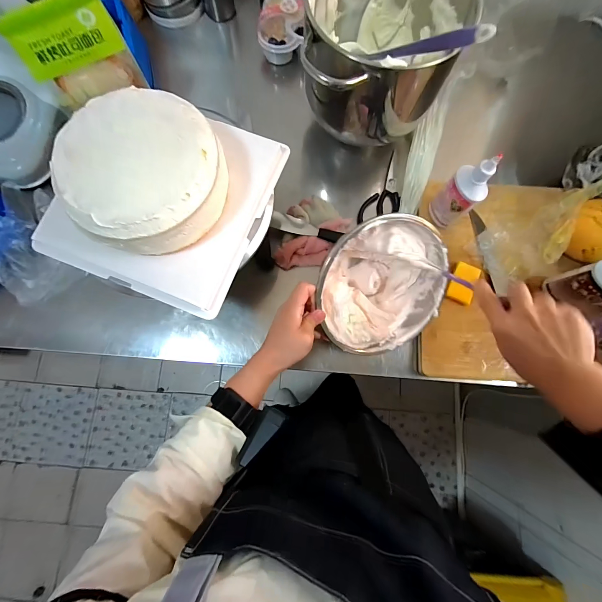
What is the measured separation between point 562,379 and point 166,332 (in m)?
0.536

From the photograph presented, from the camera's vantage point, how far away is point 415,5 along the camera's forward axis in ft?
1.570

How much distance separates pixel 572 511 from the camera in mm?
739

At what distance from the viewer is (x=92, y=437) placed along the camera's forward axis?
1.194 m

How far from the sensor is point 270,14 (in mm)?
574

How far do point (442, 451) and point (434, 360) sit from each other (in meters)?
0.941

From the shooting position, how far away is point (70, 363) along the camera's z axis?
49.13 inches

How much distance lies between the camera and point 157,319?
53.0 centimetres

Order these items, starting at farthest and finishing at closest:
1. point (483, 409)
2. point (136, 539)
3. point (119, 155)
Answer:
point (483, 409), point (119, 155), point (136, 539)

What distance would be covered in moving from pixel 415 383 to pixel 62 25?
135.9 centimetres

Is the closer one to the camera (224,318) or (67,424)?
(224,318)

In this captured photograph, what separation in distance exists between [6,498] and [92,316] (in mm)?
1267

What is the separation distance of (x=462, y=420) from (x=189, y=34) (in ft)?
4.962

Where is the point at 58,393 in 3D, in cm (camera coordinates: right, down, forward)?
(-98.7, 37.7, 122.5)

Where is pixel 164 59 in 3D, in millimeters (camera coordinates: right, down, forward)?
(-310, -549, 682)

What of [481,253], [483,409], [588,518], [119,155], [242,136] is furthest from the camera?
[483,409]

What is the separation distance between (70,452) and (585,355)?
1.568 m

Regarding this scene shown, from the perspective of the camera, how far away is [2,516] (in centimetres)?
117.3

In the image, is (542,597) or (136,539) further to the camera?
(542,597)

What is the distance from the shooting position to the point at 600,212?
458 mm

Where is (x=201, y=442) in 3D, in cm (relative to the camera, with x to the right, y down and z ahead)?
(-10.9, 15.4, 32.8)

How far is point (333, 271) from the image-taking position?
46.6 cm

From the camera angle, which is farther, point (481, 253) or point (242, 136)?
point (481, 253)
